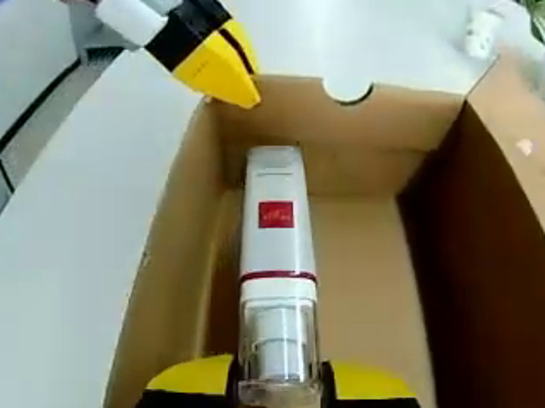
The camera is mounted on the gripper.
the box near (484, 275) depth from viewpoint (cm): 16.0
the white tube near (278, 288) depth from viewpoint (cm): 11.8
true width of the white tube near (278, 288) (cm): 2.5
